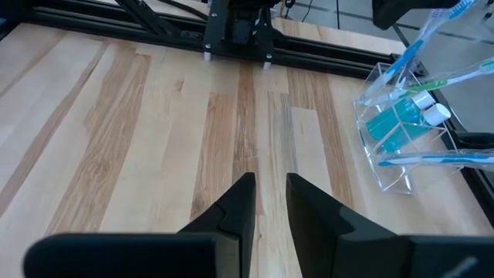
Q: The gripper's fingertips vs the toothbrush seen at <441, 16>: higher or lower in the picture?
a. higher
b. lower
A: b
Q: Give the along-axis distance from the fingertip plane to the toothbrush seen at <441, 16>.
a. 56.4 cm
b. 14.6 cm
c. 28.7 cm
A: c
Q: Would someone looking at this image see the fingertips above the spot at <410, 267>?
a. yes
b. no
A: a
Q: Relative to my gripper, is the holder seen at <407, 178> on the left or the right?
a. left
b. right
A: b
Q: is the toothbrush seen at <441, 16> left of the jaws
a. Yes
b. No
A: b
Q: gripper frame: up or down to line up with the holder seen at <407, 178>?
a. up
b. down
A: b
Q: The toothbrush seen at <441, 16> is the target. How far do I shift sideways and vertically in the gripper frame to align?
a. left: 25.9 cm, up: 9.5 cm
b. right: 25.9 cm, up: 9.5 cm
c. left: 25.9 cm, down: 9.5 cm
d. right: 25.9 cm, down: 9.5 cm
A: b
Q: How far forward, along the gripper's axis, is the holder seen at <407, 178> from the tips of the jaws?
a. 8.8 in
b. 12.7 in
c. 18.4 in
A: a
